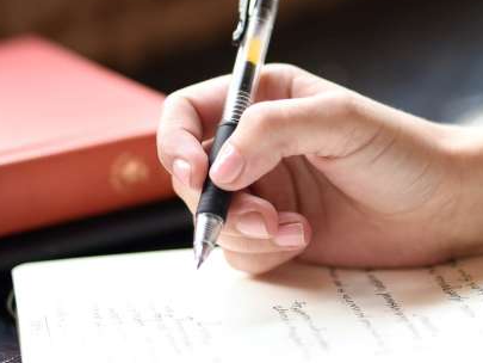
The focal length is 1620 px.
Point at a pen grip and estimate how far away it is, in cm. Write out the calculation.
Position in the image: (210, 190)
Edge pixels: (211, 213), (223, 123)
Span in pixels = √((223 − 211)² + (213 − 123)²) = 91 px
True span ≈ 3.3 cm
Distance from the camera = focal length × true span / span in pixels = 1620 × 3.3 / 91 = 58.7 cm
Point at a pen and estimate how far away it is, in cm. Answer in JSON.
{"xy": [243, 80], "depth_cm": 62.7}
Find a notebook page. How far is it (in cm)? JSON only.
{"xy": [299, 308], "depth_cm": 59.6}
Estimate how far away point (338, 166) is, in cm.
61.3
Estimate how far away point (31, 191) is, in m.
0.650
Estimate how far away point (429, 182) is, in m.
0.623
